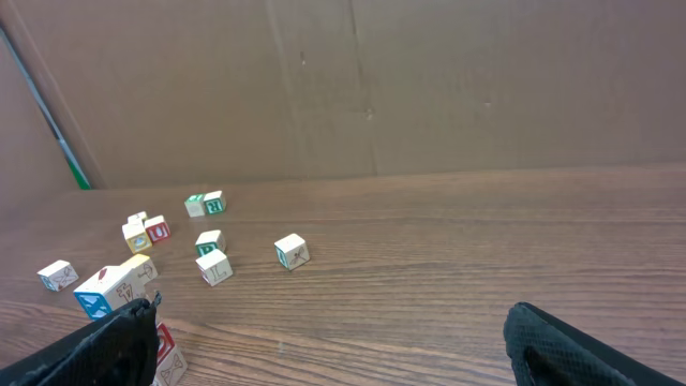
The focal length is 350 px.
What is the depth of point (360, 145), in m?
0.635
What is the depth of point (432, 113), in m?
0.570
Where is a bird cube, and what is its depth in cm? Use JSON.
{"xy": [292, 247], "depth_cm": 42.5}
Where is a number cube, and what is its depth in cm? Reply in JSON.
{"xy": [210, 241], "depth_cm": 47.5}
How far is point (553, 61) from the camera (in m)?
0.486
